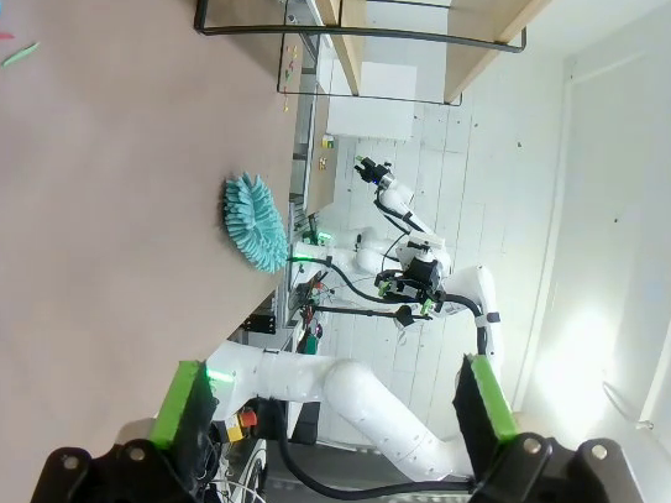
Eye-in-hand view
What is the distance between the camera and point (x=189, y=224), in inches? Roughly 20.1 in.
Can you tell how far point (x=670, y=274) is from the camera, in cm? Close to 172.4 cm.
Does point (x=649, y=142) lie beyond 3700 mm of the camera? no
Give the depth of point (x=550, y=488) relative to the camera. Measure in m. It's roughly 0.086 m from the lens.
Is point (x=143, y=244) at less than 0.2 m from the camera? no
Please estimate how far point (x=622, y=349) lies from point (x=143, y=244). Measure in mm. They're about 2453 mm apart.
